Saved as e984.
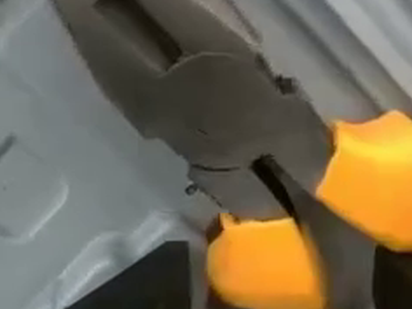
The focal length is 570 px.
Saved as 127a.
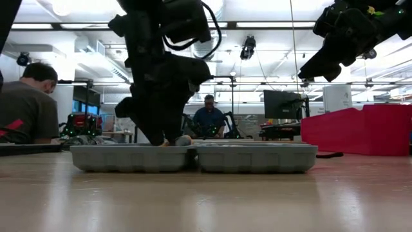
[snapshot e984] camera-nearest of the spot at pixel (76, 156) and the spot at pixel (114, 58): spot at pixel (114, 58)
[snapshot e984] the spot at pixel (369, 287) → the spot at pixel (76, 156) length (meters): 0.06
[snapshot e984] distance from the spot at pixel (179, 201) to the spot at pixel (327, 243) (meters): 0.03
